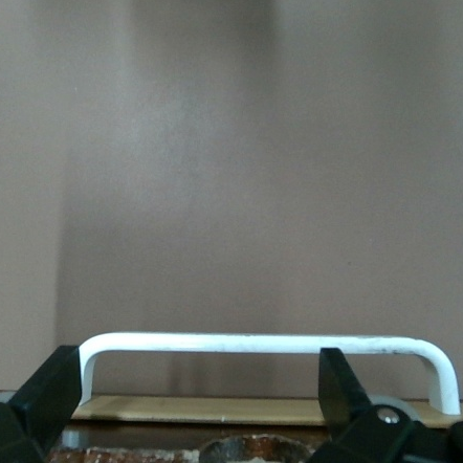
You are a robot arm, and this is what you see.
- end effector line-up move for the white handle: right by 117 mm, then down by 27 mm
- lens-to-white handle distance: 196 mm
